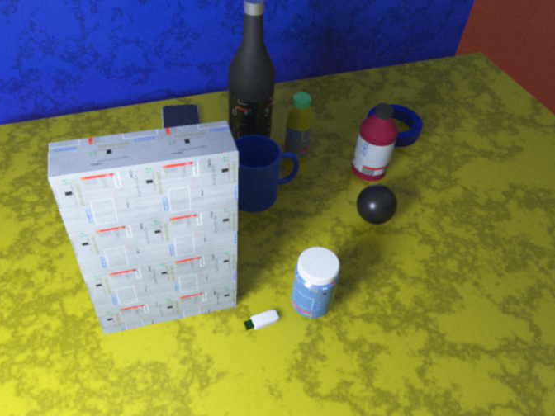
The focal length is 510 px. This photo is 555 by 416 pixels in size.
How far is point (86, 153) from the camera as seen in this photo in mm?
503

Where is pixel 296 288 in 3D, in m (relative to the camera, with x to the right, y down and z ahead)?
(0.026, 0.110, 0.696)

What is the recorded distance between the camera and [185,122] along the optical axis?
100.3 cm

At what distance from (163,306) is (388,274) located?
0.343m

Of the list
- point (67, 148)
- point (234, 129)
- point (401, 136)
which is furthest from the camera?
point (401, 136)

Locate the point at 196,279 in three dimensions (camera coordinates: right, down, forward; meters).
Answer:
(-0.104, 0.092, 0.658)

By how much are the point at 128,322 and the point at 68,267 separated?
0.496 ft

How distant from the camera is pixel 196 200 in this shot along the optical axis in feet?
1.822

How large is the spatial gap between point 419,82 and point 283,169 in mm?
445

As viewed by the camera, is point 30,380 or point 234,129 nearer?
point 30,380

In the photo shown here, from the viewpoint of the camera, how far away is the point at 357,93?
44.27 inches

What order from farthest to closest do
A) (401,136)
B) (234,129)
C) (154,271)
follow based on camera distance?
(401,136)
(234,129)
(154,271)

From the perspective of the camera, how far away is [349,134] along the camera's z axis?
102.4cm

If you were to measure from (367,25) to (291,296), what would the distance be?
30.47 inches

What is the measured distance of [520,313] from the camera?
0.759 meters

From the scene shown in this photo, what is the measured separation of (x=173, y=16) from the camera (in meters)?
1.041

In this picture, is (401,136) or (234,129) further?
(401,136)

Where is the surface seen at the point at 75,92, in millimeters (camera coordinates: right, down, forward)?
(-430, -247, 1083)

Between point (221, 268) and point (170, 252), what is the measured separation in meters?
0.079

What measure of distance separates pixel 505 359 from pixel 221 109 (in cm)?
68.8

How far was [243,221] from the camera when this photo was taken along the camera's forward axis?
2.775ft

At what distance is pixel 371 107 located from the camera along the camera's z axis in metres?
1.091
